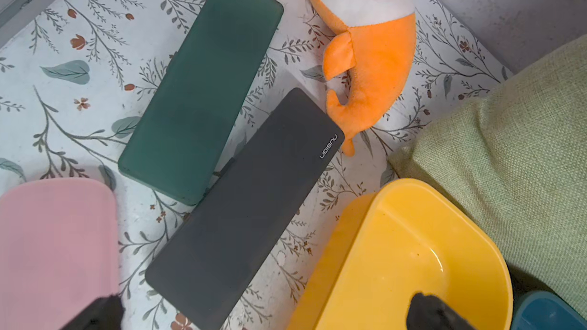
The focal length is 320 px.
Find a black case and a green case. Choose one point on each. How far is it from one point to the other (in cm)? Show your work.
Black case: at (203, 269), depth ~ 23.7 cm
Green case: at (178, 141), depth ~ 25.1 cm
Offset across the image ~ 9.2 cm
Depth offset = 25.1 - 23.7 = 1.4 cm
Straight-line distance = sqrt(offset across the image**2 + depth offset**2) = sqrt(9.2**2 + 1.4**2) = 9.3 cm
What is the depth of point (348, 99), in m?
0.320
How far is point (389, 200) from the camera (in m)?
0.304
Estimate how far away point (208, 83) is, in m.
0.268
